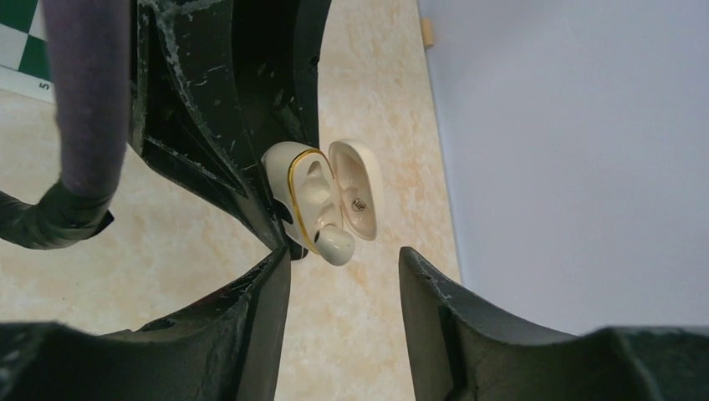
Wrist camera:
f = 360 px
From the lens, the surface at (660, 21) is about 46.0 cm away.
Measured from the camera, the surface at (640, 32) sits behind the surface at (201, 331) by 41.1 cm.
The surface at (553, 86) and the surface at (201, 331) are 64.0 cm apart.
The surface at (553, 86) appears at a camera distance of 56.5 cm.
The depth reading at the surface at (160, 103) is 13.5 cm.
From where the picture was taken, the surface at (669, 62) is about 46.0 cm away.
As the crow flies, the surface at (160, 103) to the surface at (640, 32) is 59.8 cm.
